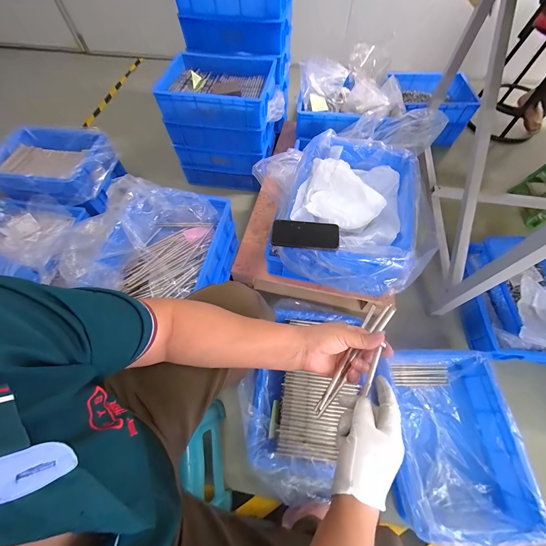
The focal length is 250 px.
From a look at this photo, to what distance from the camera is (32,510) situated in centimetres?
14.1

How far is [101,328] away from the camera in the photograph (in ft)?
0.88

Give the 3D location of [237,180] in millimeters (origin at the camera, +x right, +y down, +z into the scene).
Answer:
(-162, -428, 1154)

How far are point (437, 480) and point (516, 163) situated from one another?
6.029ft

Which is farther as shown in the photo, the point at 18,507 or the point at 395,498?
the point at 395,498

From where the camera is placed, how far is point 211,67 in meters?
0.97

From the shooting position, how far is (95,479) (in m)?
0.17

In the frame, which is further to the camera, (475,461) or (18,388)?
(475,461)

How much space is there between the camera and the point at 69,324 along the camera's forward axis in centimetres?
21.3

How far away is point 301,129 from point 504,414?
3.705 ft

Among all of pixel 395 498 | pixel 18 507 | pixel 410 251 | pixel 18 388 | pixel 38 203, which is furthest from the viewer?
pixel 38 203

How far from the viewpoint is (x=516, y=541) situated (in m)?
0.54

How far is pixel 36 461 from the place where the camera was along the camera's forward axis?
0.14 meters

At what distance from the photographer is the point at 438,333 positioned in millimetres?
841

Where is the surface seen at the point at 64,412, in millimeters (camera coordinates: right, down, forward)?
(-152, 102, 182)

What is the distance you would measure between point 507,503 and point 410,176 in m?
0.91

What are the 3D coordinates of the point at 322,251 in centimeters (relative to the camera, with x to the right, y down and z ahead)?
(11.7, -5.0, 59.2)

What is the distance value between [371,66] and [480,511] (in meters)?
1.47

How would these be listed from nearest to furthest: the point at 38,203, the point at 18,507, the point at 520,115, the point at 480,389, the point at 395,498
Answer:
the point at 18,507 → the point at 395,498 → the point at 480,389 → the point at 38,203 → the point at 520,115

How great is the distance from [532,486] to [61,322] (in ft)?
3.29

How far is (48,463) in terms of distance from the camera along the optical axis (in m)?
0.15

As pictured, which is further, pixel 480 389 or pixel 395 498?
pixel 480 389

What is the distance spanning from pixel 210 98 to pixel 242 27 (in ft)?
0.92
